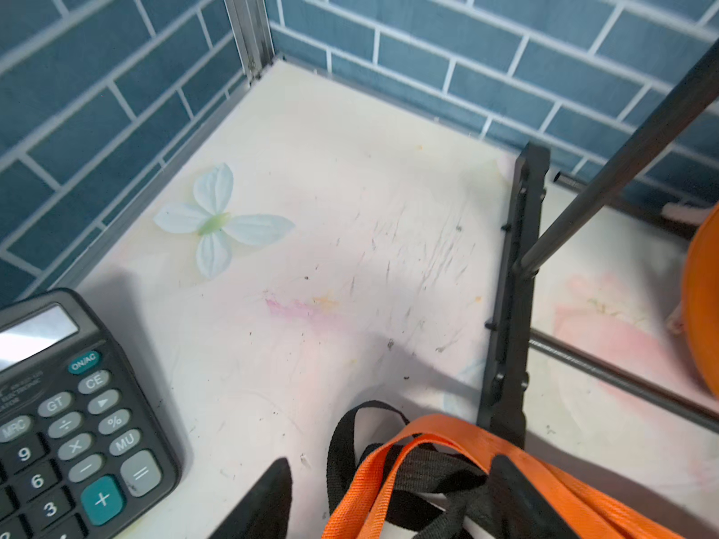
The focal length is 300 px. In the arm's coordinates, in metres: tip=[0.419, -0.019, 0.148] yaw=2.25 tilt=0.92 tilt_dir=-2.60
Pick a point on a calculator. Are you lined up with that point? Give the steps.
Calculator: at (52, 419)
Where the gripper would land if it went straight down: (359, 449)
Gap right in the picture ≈ -0.186 m
Gap up in the picture ≈ 0.018 m
Picture right, in the arm's axes = (cos(yaw), sin(yaw)) = (cos(2.25), sin(2.25)) = (-0.628, 0.778)
Picture up, in the arm's axes = (-sin(yaw), cos(yaw)) = (-0.778, -0.628)
Move = gap right * picture right + gap up * picture up = -0.186 * (-0.628, 0.778) + 0.018 * (-0.778, -0.628) = (0.103, -0.156) m
Target = tip + move = (0.419, -0.019) + (0.103, -0.156) = (0.522, -0.175) m
Distance to move = sqrt(0.103^2 + (-0.156)^2) = 0.187 m
Lined up (within 0.02 m)? 0.187 >= 0.02, so no
